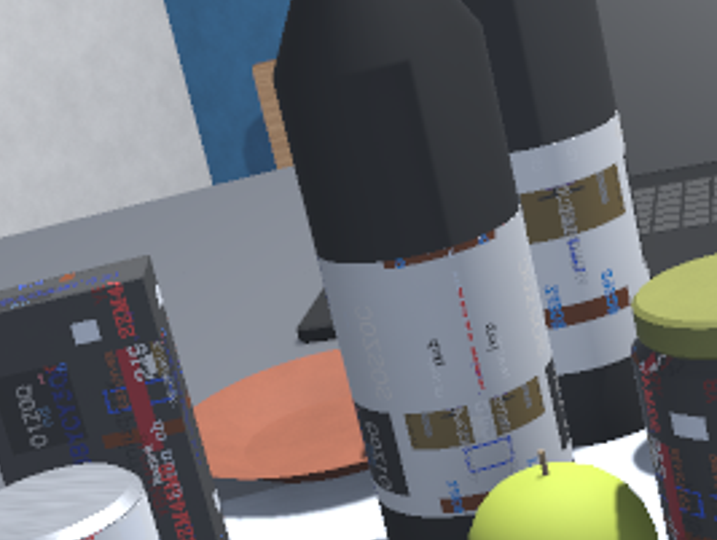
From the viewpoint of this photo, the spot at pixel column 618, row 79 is 1.239 meters away.
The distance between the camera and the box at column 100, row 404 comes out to 0.692 meters.
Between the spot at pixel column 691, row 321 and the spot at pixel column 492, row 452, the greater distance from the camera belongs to the spot at pixel column 492, row 452.
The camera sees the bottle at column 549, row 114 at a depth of 0.774 meters.
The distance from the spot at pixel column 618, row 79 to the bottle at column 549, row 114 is 0.481 meters.
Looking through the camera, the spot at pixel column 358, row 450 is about 0.871 meters away.
